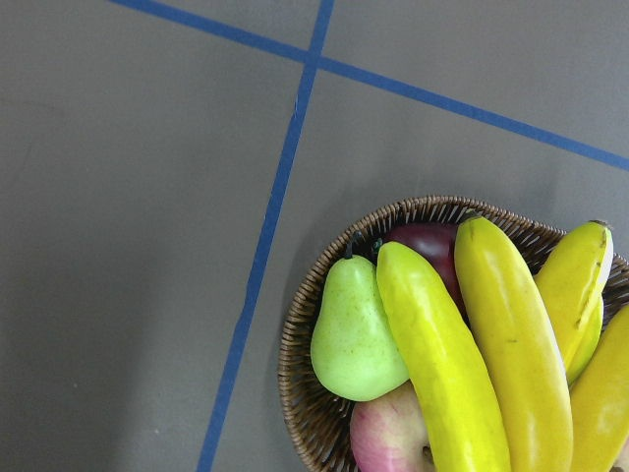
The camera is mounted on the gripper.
measured distance the dark red fruit @ (428, 246) to the surface at (350, 365) (cm): 9.2
range the red apple @ (388, 439) to the green pear @ (355, 329) (cm): 6.9
the dark red fruit @ (428, 246) z-depth (cm): 29.7
camera range to the green pear @ (355, 329) (cm): 27.6
estimated depth of the surface at (350, 365) (cm): 27.2
true distance the surface at (123, 243) to the surface at (506, 79) (cm): 32.7
